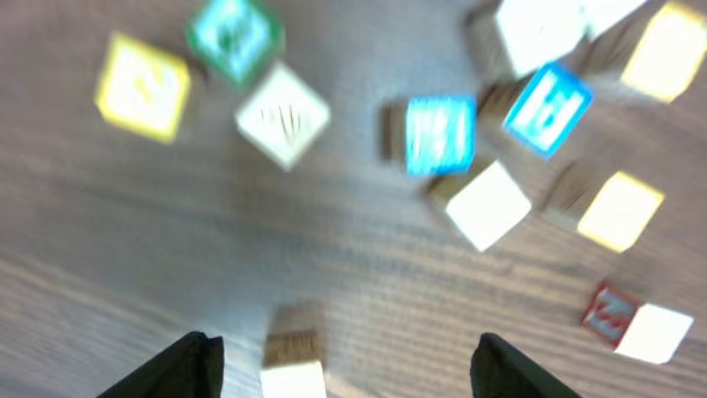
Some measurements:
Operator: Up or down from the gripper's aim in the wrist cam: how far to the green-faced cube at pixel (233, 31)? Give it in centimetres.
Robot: 7.0 cm up.
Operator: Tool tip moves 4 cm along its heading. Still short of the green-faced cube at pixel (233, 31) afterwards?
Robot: Yes.
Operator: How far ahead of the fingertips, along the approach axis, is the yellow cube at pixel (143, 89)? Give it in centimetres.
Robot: 9.0 cm.
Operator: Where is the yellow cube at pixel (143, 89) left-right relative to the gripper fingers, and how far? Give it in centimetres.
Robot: 7.5 cm left.
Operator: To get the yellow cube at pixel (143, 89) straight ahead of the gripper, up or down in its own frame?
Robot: Up.
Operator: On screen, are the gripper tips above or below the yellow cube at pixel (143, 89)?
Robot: Below.
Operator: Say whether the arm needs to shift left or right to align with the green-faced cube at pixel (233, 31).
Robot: Left.
